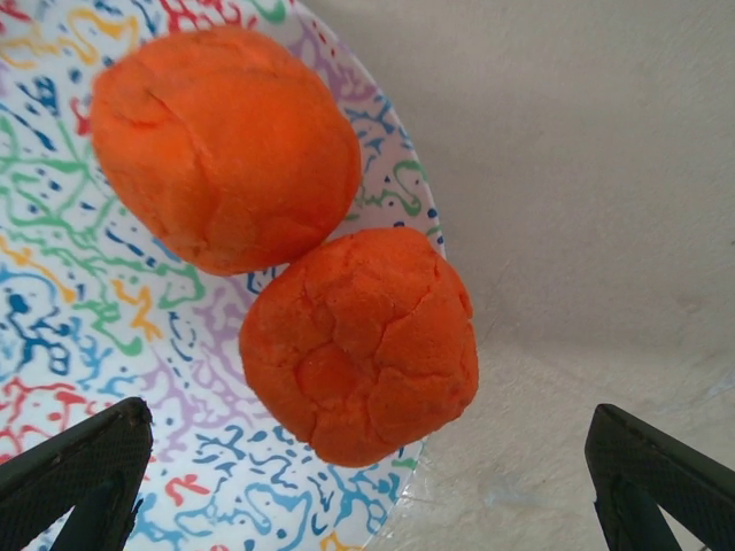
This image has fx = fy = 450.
From this vantage point, how far off is the rough round orange fruit at <223, 149>?
[a] 14.1 centimetres [b] 9.0 centimetres
=> [b]
Estimate the camera's range to the spot at pixel <698, 67>.
[a] 31.0 centimetres [b] 15.7 centimetres [c] 61.2 centimetres
=> [b]
the spot at pixel <186, 297> further than 20 centimetres from cam
[a] No [b] Yes
=> [a]
